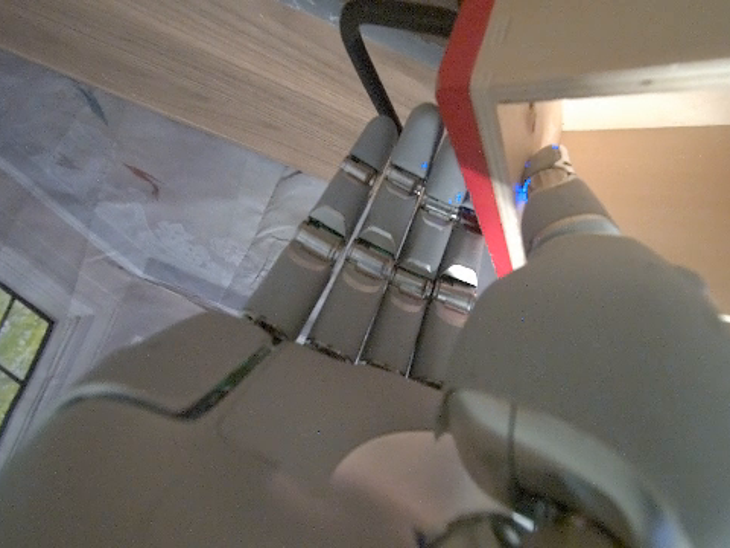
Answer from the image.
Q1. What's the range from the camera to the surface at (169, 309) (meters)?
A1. 0.443

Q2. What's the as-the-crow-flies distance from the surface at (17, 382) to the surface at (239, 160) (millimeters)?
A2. 350

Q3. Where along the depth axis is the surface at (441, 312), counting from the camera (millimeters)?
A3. 113

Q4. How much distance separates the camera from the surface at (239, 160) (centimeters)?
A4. 48.9

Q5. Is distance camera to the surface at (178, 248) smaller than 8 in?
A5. no

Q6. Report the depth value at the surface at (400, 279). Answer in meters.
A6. 0.114

